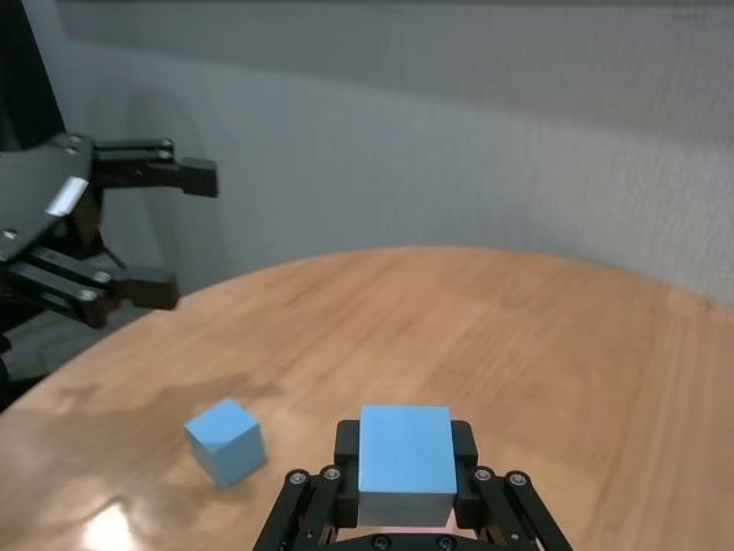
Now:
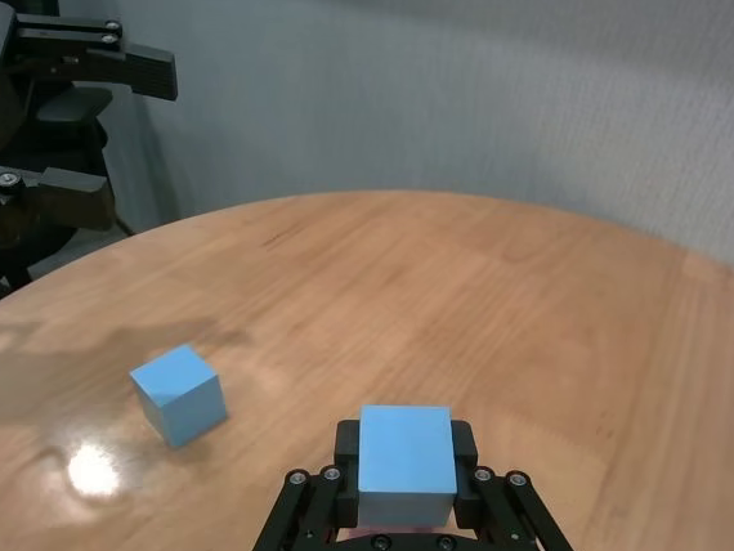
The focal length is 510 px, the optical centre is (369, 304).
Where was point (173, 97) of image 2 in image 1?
[215, 194]
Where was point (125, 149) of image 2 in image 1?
[145, 215]
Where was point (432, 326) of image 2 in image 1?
[441, 370]
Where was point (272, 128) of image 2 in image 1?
[284, 191]
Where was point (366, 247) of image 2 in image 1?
[378, 302]
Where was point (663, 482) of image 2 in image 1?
[652, 497]
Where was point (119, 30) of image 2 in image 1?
[171, 146]
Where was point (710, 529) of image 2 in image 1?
[694, 537]
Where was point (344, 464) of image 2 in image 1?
on the gripper
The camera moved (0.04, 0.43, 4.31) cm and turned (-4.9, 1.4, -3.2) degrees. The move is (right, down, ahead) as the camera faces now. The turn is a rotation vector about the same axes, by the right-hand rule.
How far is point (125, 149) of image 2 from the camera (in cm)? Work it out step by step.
Match in image 1: (145, 215)
Lens distortion: small
With the camera's turn undone = (145, 215) rotated by (4.9, -1.4, 3.2) degrees = (132, 155)
Parallax in x = 132 - 125 = 7 px, too small to triangulate
Depth ~ 150.3 cm
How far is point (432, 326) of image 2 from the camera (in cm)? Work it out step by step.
Match in image 1: (441, 370)
Lens distortion: small
With the camera's turn undone = (441, 370) rotated by (4.9, -1.4, 3.2) degrees = (425, 329)
Parallax in x = 425 - 432 = -7 px, too small to triangulate
Depth ~ 31.8 cm
